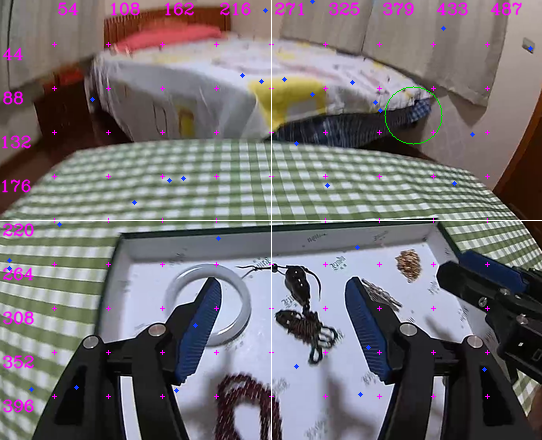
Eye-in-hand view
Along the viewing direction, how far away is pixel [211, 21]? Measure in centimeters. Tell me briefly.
Pixel [211, 21] is at a depth of 186 cm.

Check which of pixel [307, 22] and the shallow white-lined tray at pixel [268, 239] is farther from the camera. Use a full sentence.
Of pixel [307, 22] and the shallow white-lined tray at pixel [268, 239], the more remote from the camera is pixel [307, 22].

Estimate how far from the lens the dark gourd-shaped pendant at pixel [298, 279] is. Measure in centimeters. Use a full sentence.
Seen from the camera, the dark gourd-shaped pendant at pixel [298, 279] lies at a depth of 19 cm.

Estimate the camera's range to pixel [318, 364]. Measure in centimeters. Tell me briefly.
The picture puts pixel [318, 364] at a depth of 16 cm.

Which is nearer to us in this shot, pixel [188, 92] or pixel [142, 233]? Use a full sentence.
In the comparison between pixel [188, 92] and pixel [142, 233], the closer to the camera is pixel [142, 233].

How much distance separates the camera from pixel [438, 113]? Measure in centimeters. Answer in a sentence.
The distance from the camera to pixel [438, 113] comes out to 122 cm.

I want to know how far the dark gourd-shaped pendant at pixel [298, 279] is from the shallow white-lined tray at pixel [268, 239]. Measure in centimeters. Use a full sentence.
The dark gourd-shaped pendant at pixel [298, 279] and the shallow white-lined tray at pixel [268, 239] are 4 cm apart.

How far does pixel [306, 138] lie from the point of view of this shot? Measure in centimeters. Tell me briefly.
The distance between the lens and pixel [306, 138] is 54 cm.

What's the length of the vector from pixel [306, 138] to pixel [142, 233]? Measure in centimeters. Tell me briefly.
Pixel [306, 138] and pixel [142, 233] sit about 45 cm from each other.

